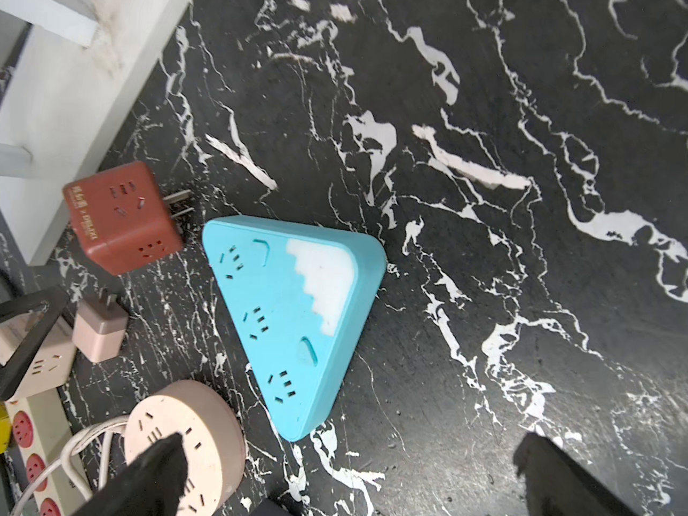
range to the socket at pixel [299, 276] from gripper tips - 12.7 centimetres
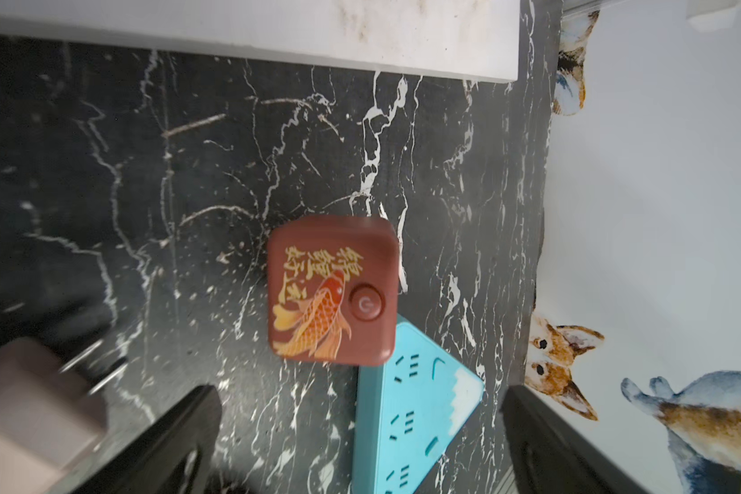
range to the turquoise power strip from gripper tips - 13.3 centimetres
